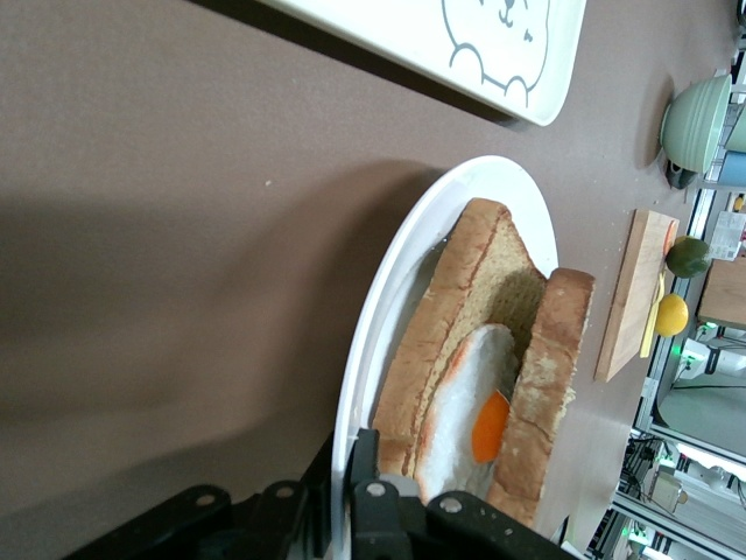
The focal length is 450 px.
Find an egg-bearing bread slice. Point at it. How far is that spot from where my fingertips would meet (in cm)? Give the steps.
Where the fingertips would meet: at (348, 456), depth ≈ 16.4 cm
Egg-bearing bread slice: at (554, 386), depth ≈ 17.1 cm
Ahead = object depth - fingertip depth = 17.1 - 16.4 = 0.7 cm
Right of the fingertips ≈ 7.8 cm
Down from the fingertips ≈ -2.4 cm
Total distance = √(ahead² + right² + down²) = √(0.7² + 7.8² + (-2.4)²) = 8.2 cm
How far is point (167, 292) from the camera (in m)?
0.122
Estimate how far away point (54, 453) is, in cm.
10.9
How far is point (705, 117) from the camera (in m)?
0.552
